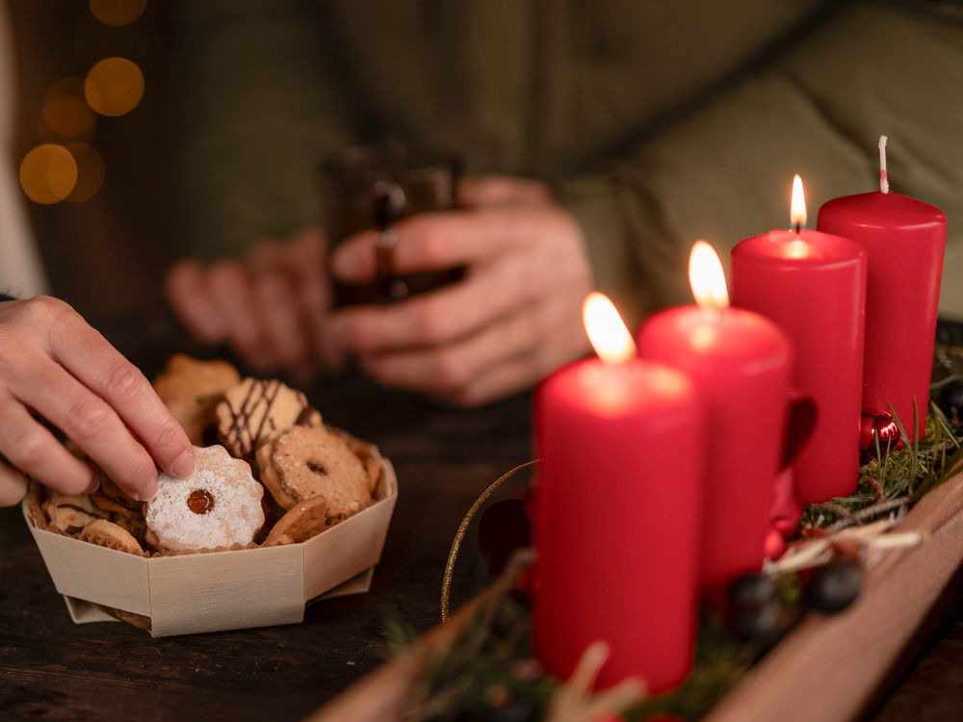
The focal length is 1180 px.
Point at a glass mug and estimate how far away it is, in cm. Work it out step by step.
Location: (382, 208)
Edges: (370, 303), (398, 144)
Size in the image = √((398 - 370)² + (303 - 144)²) = 161 px
Actual size ≈ 9.8 cm
Depth = focal length × actual size / size in the image = 1180 × 9.8 / 161 = 71.8 cm
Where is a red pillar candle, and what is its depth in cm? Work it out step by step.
Location: (619, 512)
Edges: (601, 295), (619, 679)
Size in the image = √((619 - 601)² + (679 - 295)²) = 384 px
Actual size ≈ 12.7 cm
Depth = focal length × actual size / size in the image = 1180 × 12.7 / 384 = 39.0 cm
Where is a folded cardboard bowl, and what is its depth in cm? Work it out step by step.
Location: (218, 575)
Edges: (59, 590), (380, 556)
Size in the image = √((380 - 59)² + (590 - 556)²) = 323 px
Actual size ≈ 13.5 cm
Depth = focal length × actual size / size in the image = 1180 × 13.5 / 323 = 49.3 cm
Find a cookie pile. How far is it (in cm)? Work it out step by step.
Location: (231, 472)
Edges: (37, 518), (372, 445)
Size in the image = √((372 - 37)² + (518 - 445)²) = 343 px
Actual size ≈ 15.1 cm
Depth = focal length × actual size / size in the image = 1180 × 15.1 / 343 = 51.9 cm
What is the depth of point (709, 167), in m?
0.77
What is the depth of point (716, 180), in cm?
77.1
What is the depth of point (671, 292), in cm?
79.9
